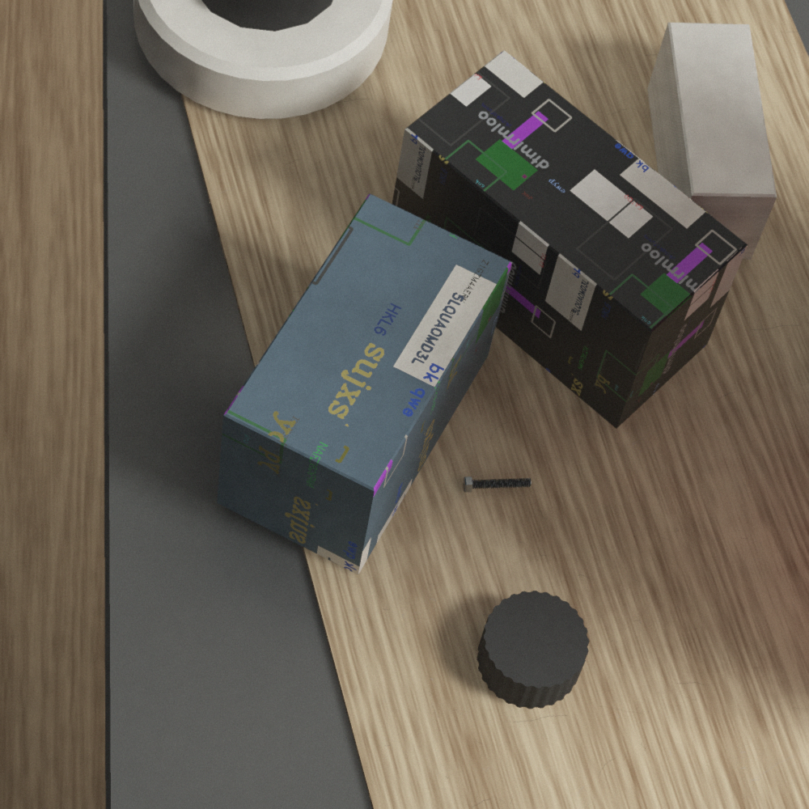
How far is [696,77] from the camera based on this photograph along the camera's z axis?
1.010 metres

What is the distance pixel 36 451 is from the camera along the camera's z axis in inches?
66.38

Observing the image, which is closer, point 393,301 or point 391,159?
point 393,301

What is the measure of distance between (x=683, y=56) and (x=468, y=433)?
7.66 inches

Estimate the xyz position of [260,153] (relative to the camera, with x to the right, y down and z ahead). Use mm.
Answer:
(-63, -110, 1027)

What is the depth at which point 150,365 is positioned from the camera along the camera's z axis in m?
0.971

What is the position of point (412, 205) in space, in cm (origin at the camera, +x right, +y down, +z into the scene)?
(0.3, -8.3, 98.0)

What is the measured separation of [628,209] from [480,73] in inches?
3.42

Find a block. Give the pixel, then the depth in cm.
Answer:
[713,124], 99.8 cm

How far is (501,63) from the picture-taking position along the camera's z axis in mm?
967

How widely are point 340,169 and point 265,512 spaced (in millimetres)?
181

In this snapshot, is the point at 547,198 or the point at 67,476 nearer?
the point at 547,198

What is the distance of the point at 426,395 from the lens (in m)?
0.890

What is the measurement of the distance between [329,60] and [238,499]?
0.209 metres

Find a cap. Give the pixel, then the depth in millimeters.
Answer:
(532, 650), 897 millimeters

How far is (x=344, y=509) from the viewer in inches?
35.03

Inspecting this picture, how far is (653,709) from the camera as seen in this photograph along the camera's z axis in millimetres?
913

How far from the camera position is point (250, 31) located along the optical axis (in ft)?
3.332

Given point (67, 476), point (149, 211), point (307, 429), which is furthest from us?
point (67, 476)
